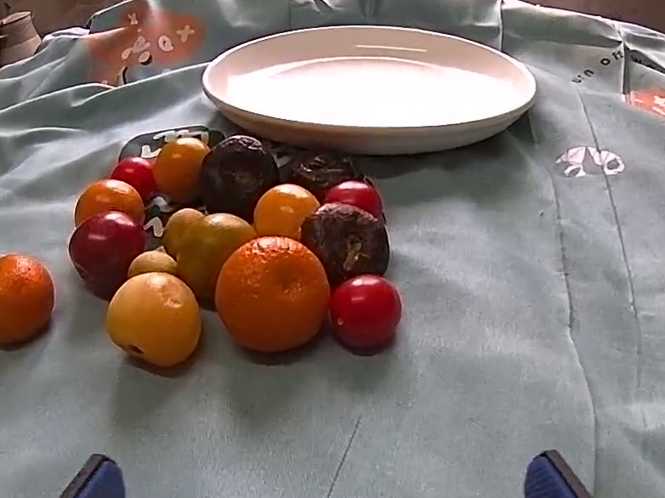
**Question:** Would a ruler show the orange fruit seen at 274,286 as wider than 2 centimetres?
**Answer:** Yes.

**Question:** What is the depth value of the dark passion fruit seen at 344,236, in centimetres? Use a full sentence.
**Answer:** The range from the camera to the dark passion fruit seen at 344,236 is 23 centimetres.

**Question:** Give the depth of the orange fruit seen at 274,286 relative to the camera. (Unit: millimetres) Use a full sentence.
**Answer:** Seen from the camera, the orange fruit seen at 274,286 lies at a depth of 196 millimetres.

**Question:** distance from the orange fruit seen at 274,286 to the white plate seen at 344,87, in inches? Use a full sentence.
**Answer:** The distance from the orange fruit seen at 274,286 to the white plate seen at 344,87 is 11 inches.

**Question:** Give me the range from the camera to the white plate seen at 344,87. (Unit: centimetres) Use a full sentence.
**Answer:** In camera coordinates, the white plate seen at 344,87 has a depth of 40 centimetres.

